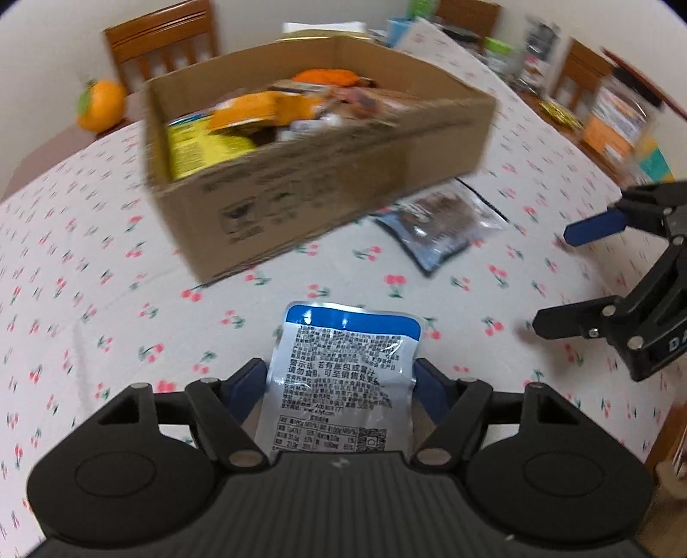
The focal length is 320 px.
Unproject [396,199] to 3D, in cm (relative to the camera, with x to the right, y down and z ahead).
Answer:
(4.1, -6.5, 22.5)

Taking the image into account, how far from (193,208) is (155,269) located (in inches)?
3.36

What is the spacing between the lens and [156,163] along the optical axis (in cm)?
15.2

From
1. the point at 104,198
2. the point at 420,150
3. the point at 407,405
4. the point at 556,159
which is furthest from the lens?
the point at 556,159

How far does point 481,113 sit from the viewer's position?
193 mm

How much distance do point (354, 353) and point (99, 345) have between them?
0.538 feet

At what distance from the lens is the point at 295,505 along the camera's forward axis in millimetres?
46

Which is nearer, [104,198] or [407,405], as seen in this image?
[407,405]

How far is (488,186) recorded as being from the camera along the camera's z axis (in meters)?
0.251

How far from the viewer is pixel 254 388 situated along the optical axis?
12.8cm

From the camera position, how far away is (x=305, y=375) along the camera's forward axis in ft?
0.494

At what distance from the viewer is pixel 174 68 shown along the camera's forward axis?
81.1cm

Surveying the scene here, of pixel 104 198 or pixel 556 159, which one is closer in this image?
pixel 104 198

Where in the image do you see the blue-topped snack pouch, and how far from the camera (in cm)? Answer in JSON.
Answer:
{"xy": [344, 369], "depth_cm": 15.0}

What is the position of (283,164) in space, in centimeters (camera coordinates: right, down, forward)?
(-2.8, -6.2, 14.9)

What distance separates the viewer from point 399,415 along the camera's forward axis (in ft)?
0.452

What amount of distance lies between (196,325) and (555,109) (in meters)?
0.572

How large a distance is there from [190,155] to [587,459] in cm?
27.6
